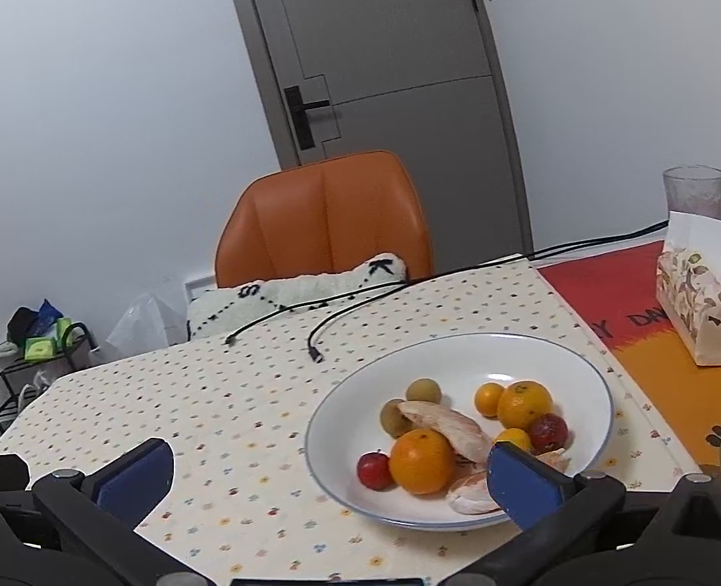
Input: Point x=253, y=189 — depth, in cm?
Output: 107.0cm
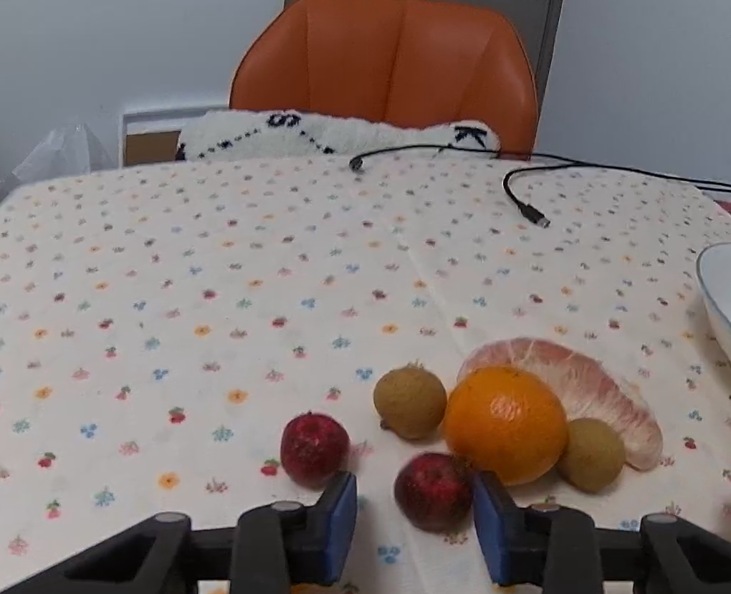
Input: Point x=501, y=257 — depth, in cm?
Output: 33.0cm
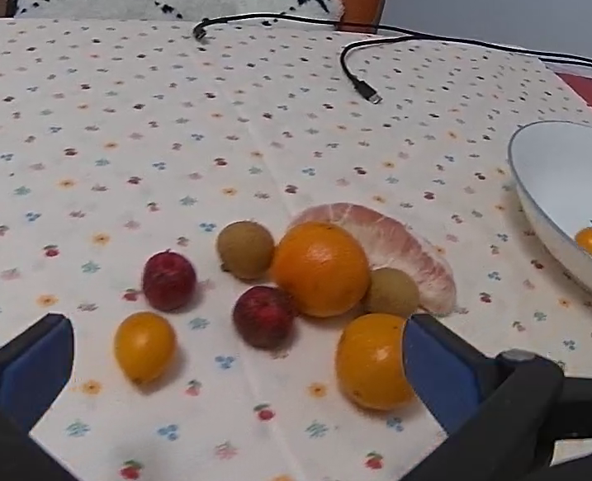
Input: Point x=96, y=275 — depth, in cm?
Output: 26.7cm
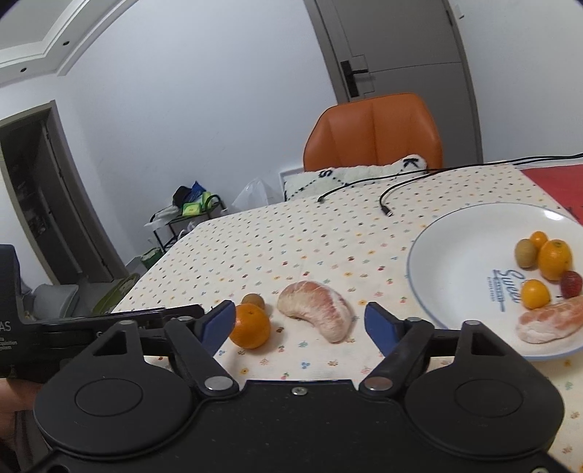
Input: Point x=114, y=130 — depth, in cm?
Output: 185.3cm
